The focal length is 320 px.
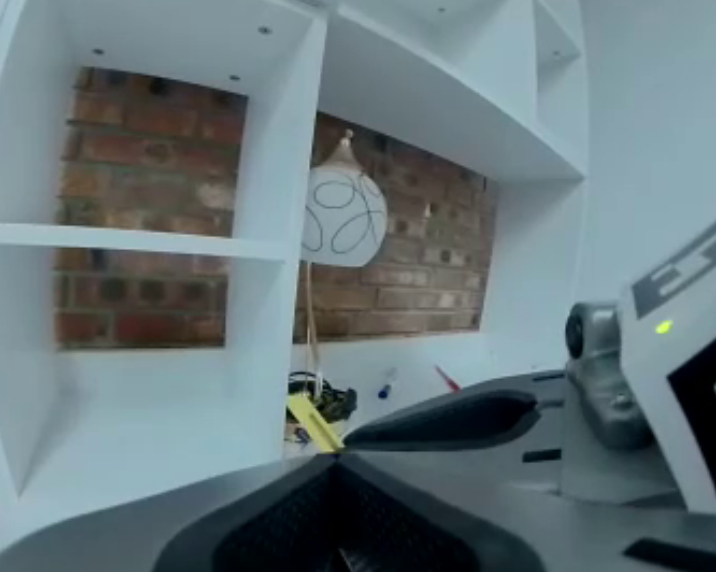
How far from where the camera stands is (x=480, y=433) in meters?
0.145

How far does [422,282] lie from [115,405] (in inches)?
28.10

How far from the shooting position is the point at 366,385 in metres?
0.628

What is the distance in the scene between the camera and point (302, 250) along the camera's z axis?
0.363 meters

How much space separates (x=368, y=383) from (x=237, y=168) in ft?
1.584

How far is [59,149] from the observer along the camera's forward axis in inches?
11.76

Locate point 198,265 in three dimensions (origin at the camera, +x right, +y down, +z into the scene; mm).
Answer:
(-275, -37, 524)

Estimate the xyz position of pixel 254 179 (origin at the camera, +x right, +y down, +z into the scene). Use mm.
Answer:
(-129, -136, 388)

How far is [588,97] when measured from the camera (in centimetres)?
65.2

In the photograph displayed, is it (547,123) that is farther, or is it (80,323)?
(547,123)

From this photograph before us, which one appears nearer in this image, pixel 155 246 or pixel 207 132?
pixel 155 246

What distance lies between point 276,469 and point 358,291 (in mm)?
639

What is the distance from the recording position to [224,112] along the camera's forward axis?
0.504 metres

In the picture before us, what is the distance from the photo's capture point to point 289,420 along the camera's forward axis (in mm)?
416

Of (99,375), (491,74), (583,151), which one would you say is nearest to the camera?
(99,375)

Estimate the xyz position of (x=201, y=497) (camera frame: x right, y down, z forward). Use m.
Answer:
(-0.039, 0.054, 0.068)

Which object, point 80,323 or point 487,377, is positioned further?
point 487,377

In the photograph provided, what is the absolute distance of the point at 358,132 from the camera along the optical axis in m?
0.662

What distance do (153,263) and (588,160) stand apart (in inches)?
37.17

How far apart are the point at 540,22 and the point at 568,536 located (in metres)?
0.893

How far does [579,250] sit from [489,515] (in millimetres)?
813

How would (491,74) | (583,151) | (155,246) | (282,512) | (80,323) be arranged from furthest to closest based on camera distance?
(583,151)
(491,74)
(80,323)
(155,246)
(282,512)

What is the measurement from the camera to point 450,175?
841mm
